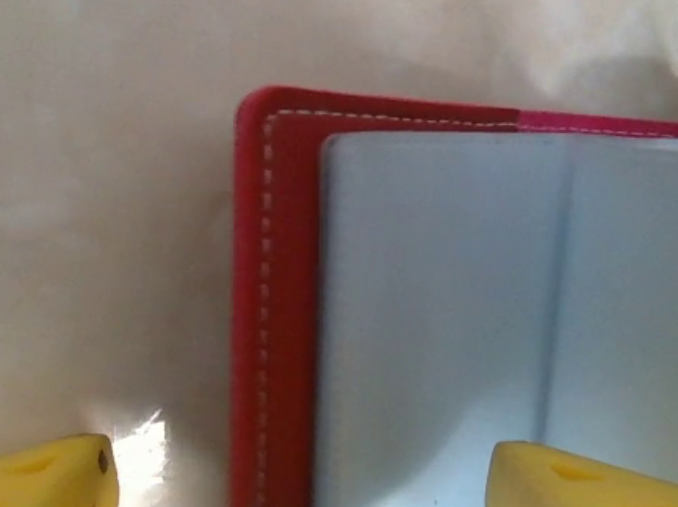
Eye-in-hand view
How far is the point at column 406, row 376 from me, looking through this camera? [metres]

0.108

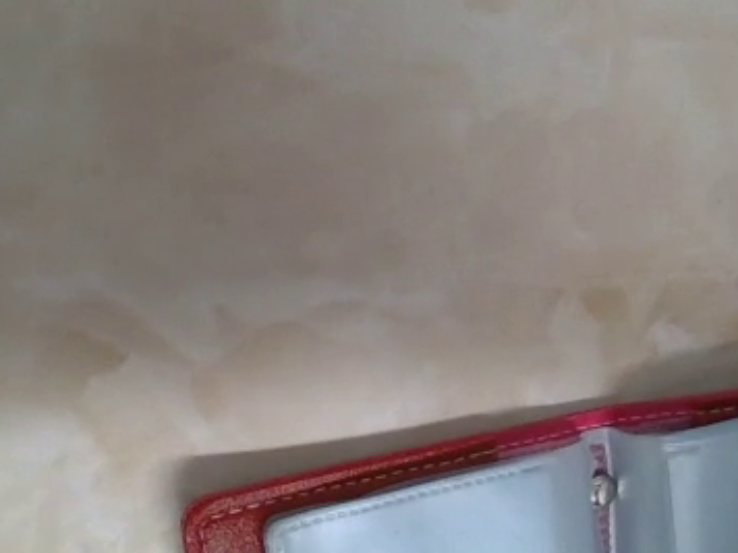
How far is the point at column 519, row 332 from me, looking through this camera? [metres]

0.154

